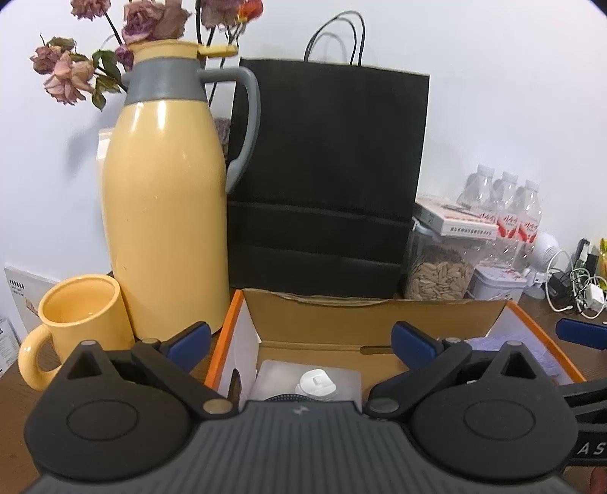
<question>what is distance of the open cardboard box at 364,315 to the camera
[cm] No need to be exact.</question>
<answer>About 28 cm from the camera.</answer>
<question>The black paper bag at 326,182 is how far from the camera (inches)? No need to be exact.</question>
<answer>It's about 14 in away.</answer>
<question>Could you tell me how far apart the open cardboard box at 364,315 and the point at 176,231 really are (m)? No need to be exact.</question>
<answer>My estimate is 0.20 m.</answer>
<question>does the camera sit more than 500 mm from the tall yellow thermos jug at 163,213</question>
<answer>No</answer>
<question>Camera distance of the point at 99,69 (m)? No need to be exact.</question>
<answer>0.27 m or so.</answer>
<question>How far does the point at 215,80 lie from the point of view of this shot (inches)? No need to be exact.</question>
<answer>Around 9 in.</answer>
